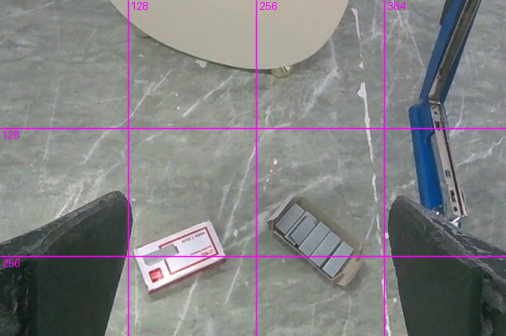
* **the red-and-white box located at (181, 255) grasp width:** 35 mm.
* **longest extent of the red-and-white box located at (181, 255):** 67 mm.
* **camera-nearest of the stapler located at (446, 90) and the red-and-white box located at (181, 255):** The red-and-white box.
